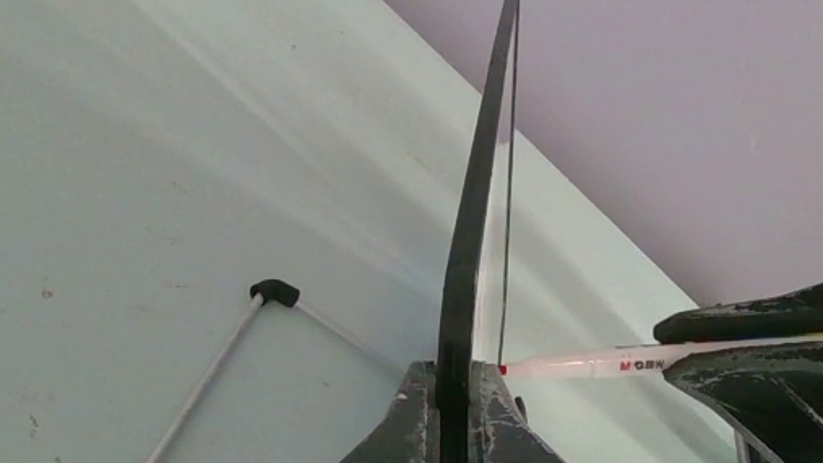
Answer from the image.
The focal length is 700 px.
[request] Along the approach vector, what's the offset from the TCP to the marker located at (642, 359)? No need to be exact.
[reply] Projected onto the approach axis, the distance from the fingertips to the marker located at (642, 359) comes to 5 cm.
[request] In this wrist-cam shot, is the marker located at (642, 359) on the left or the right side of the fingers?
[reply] Relative to the gripper, the marker located at (642, 359) is on the right.
